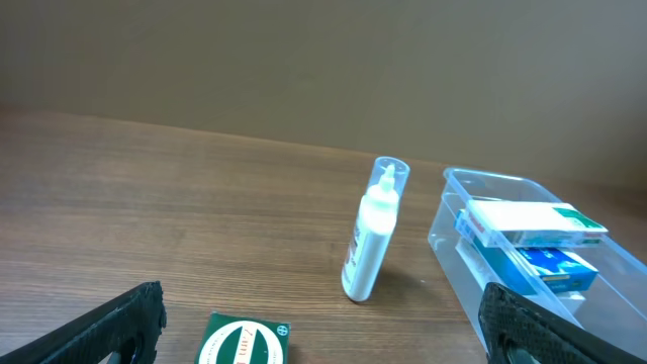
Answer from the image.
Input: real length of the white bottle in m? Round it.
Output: It measures roughly 0.14 metres.
